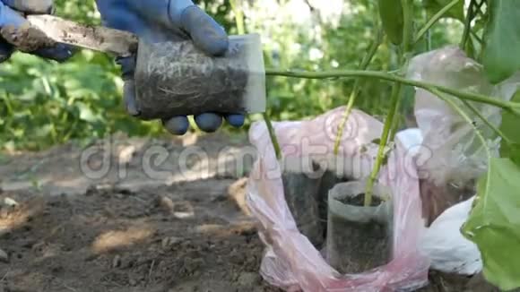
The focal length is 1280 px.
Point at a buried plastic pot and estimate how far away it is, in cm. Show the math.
Location: (358, 228)
Edges: (358, 272), (359, 181)
Size in pixels = sqrt((359 - 358)**2 + (272 - 181)**2) = 91 px
Actual size ~ 10.8 cm
Distance = focal length * actual size / size in pixels = 1280 * 10.8 / 91 = 151.9 cm
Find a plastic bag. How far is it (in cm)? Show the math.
Location: (451, 128)
Edges: (444, 210), (458, 47)
Size in pixels = sqrt((458 - 444)**2 + (210 - 47)**2) = 164 px
Actual size ~ 20.8 cm
Distance = focal length * actual size / size in pixels = 1280 * 20.8 / 164 = 162.3 cm
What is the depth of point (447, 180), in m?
1.657
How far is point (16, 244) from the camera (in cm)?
167.9
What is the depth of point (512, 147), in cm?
128.3
